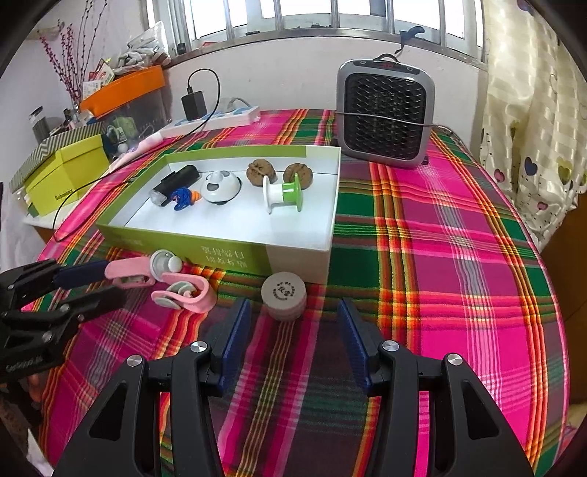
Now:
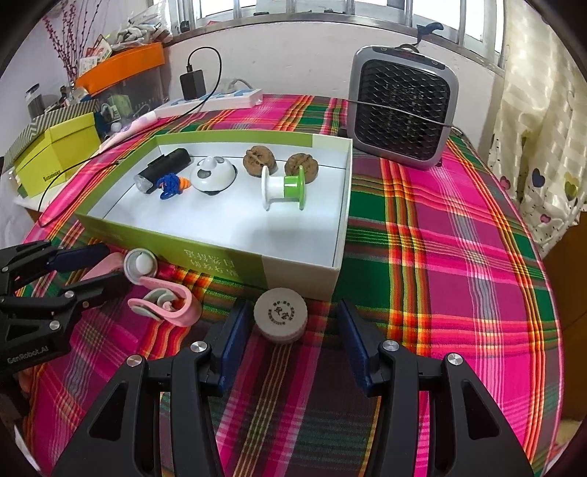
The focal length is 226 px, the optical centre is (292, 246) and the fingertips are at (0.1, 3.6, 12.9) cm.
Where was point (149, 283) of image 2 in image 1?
[171, 278]
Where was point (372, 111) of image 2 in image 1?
[358, 120]
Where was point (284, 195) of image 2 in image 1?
[283, 199]
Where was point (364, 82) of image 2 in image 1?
[348, 94]
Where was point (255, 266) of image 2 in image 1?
[261, 255]
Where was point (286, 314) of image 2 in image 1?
[288, 292]
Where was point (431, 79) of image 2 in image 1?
[407, 85]
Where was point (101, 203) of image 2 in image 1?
[120, 215]
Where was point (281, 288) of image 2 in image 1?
[283, 272]
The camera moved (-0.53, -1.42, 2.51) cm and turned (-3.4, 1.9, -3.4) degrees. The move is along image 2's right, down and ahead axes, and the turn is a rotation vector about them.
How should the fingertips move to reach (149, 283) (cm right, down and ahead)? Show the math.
Match in image 1: (171, 278)
Lens distortion: too large to triangulate
Depth by eye: about 12.1 cm
Right of the camera: about -9.0 cm
Down from the camera: about 2.4 cm
From the fingertips = (right, down, depth) - fingertips = (-9.0, 2.4, 12.1) - (0.1, 3.6, 12.9) = (-9.1, -1.2, -0.8) cm
Between the fingers? no
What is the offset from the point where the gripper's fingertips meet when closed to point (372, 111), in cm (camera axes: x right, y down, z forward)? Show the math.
Match in image 1: (358, 120)
Lens distortion: too large to triangulate
Depth by eye: about 19.0 cm
Right of the camera: about 8.2 cm
Down from the camera: about -13.7 cm
From the fingertips = (right, down, depth) - fingertips = (8.2, -13.7, 19.0) - (0.1, 3.6, 12.9) = (8.1, -17.3, 6.1) cm
Between the fingers? no
